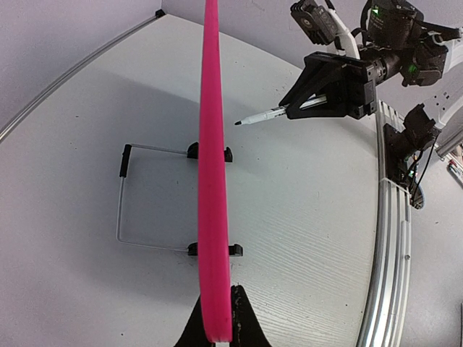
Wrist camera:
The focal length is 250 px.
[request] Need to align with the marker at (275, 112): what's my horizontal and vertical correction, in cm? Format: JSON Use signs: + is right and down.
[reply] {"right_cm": 5.4, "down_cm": -3.2}
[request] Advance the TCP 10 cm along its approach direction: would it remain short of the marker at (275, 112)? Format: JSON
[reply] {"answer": true}
